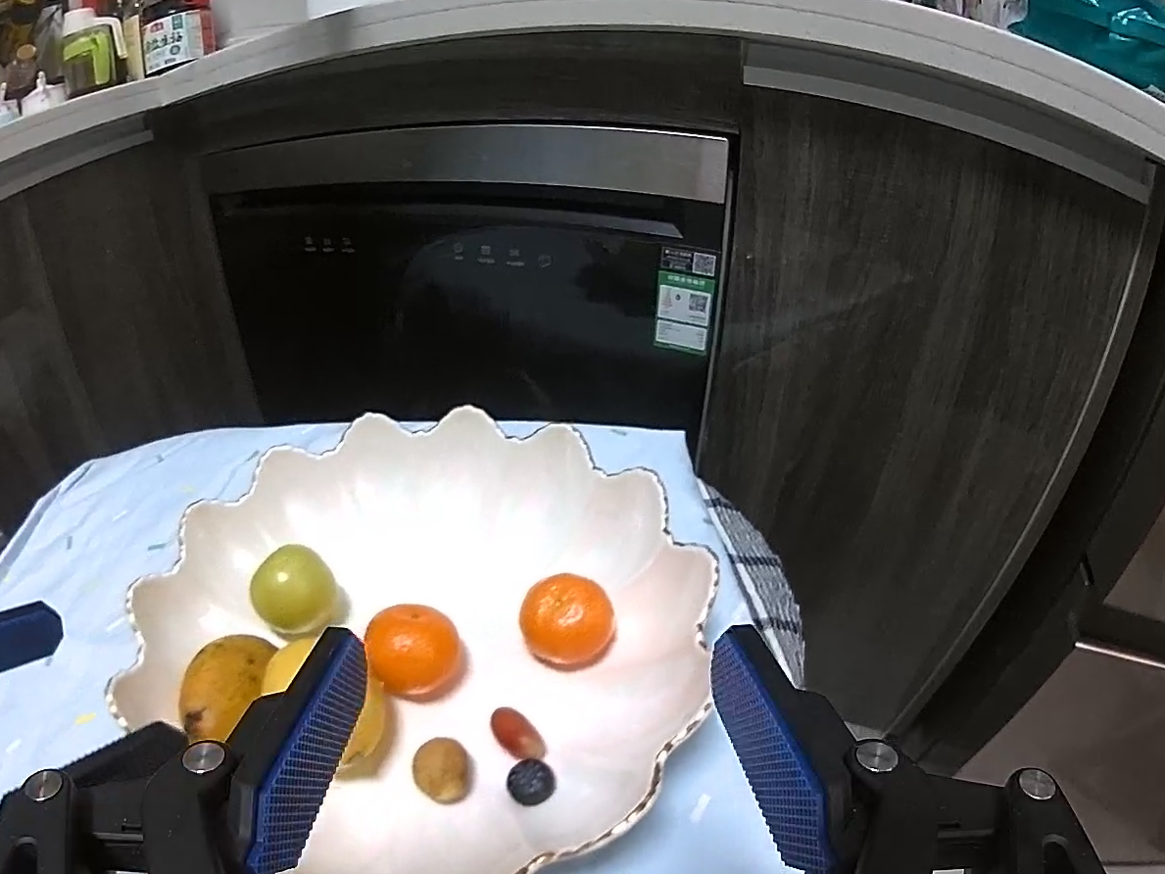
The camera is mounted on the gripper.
From what you can see, is the large orange at [564, 619] narrow enough to fit between fingers opened to 1 in?
(1) Yes
(2) No
Answer: (2) No
Against the white scalloped bowl at [450, 517], is the dark berry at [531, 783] farther from or nearer to the camera? Pick farther or closer.
(1) closer
(2) farther
Answer: (1) closer
With respect to the picture, does the dark berry head down or up to reach the white scalloped bowl at [450, 517]?
(1) up
(2) down
Answer: (1) up
How should the large orange at [564, 619] be displaced, using the camera's left/right, up/down and forward/back directions, so that it sits where the white scalloped bowl at [450, 517] is?
(1) 2.6 in to the left, 1.6 in down, 3.2 in forward
(2) 2.6 in to the right, 1.6 in up, 3.2 in forward
(3) 2.6 in to the right, 1.6 in down, 3.2 in forward
(4) 2.6 in to the left, 1.6 in up, 3.2 in forward
Answer: (4) 2.6 in to the left, 1.6 in up, 3.2 in forward
